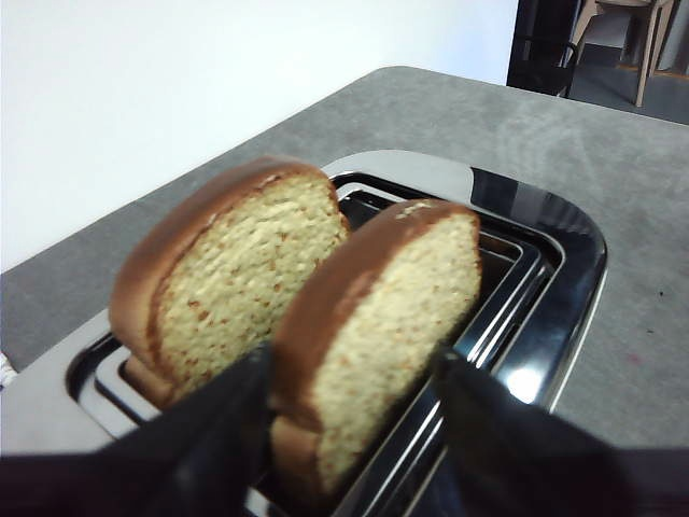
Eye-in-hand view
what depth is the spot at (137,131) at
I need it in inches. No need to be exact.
It's 23 in away.

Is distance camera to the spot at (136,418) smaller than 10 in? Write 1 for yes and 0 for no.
1

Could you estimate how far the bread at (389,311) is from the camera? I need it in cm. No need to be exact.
About 14 cm from the camera.

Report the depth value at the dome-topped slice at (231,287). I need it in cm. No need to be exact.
18 cm or so.

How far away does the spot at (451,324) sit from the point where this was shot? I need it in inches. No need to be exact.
Estimated at 7 in.

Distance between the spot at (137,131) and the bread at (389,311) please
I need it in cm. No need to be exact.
They're about 53 cm apart.

